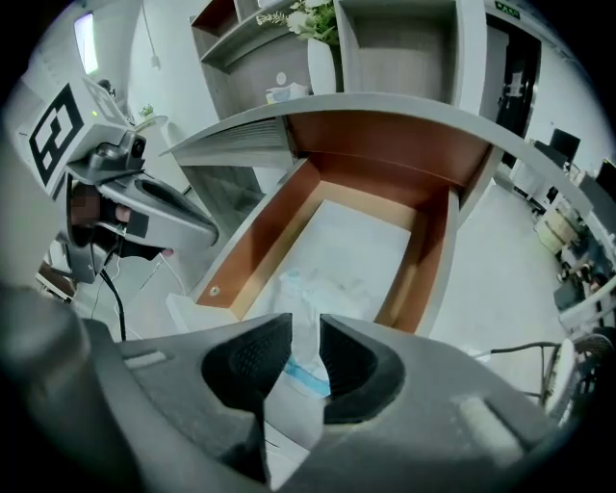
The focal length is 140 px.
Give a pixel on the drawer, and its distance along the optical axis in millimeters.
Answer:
(280, 228), 197 millimeters

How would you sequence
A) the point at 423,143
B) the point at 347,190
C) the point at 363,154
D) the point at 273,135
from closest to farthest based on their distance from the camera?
1. the point at 423,143
2. the point at 363,154
3. the point at 273,135
4. the point at 347,190

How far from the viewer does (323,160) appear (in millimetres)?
185

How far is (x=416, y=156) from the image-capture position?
0.103 metres

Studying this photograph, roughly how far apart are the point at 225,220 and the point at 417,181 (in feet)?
2.981

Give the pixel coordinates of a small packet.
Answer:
(284,93)

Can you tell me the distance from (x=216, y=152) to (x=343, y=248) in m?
0.319

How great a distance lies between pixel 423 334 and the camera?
7.2 centimetres

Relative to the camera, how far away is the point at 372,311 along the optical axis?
122 mm

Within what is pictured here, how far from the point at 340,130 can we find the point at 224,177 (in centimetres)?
76.0

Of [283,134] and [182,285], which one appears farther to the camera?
[182,285]

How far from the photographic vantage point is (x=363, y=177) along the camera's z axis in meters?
0.177

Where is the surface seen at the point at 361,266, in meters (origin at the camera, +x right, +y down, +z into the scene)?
(0.057, 0.021, 0.144)

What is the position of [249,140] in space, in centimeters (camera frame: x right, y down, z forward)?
(-8.4, -15.7, 18.1)

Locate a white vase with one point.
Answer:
(322, 60)

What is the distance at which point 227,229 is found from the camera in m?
0.840

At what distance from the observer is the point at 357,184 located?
192 mm

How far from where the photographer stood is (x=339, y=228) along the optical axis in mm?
168

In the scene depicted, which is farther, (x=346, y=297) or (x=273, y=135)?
(x=273, y=135)

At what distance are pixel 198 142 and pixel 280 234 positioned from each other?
1.020 ft
